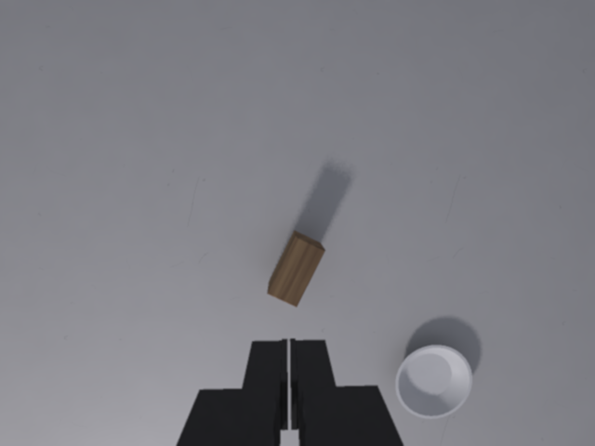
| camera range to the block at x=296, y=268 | 0.301m. |
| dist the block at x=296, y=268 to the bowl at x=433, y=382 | 0.201m. |
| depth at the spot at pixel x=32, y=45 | 0.308m. |
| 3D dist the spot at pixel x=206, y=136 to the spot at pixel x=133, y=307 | 0.183m. |
